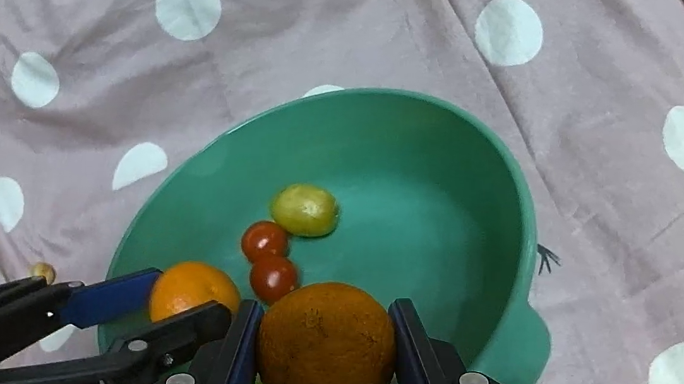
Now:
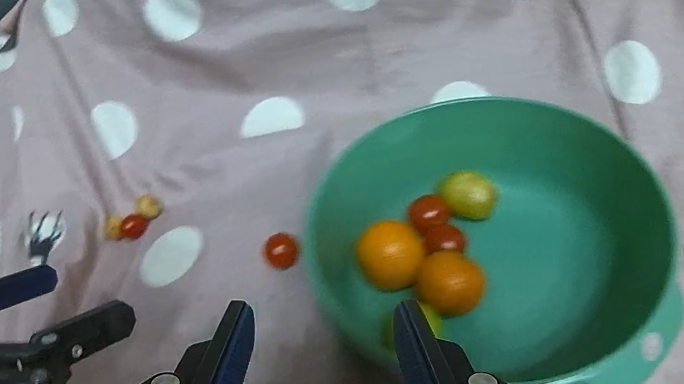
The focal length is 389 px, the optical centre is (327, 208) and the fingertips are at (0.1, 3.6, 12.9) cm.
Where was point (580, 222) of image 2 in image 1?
[440, 219]
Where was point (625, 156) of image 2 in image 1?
[471, 130]
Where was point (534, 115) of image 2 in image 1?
[361, 106]
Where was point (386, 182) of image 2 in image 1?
[211, 217]
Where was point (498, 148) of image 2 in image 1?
[334, 151]
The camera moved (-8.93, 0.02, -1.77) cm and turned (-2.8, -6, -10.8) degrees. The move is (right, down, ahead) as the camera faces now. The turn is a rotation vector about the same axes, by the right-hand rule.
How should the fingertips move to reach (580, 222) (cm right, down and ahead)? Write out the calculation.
Same point in image 1: (440, 219)
Lens distortion: too large to triangulate
Depth by eye ≈ 23.3 cm
Right of the camera ≈ 17.9 cm
Down from the camera ≈ 1.0 cm
From the fingertips = (right, down, depth) − fingertips = (17.9, 1.0, 23.3) − (0.1, 3.6, 12.9) = (17.8, -2.6, 10.4) cm
Would the fingertips close on that exact spot? no
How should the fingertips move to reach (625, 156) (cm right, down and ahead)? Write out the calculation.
Same point in image 1: (471, 130)
Lens distortion: too large to triangulate
Depth by eye ≈ 18.6 cm
Right of the camera ≈ 18.4 cm
Down from the camera ≈ -3.2 cm
From the fingertips = (right, down, depth) − fingertips = (18.4, -3.2, 18.6) − (0.1, 3.6, 12.9) = (18.3, -6.8, 5.7) cm
Would the fingertips close on that exact spot? no
